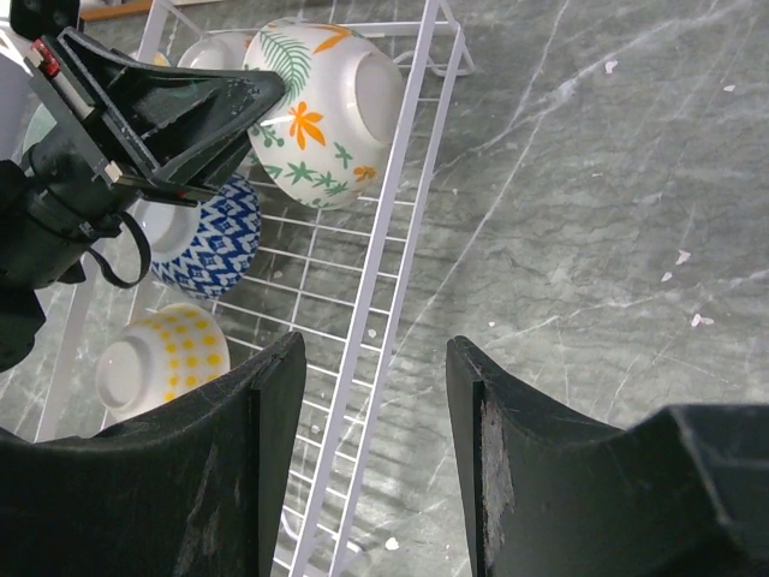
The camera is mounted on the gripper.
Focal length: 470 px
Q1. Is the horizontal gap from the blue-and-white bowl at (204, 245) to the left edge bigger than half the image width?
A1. no

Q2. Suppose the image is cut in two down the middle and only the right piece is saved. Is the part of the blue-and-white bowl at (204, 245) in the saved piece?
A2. no

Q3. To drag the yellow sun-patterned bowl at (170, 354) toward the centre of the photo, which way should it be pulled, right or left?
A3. right

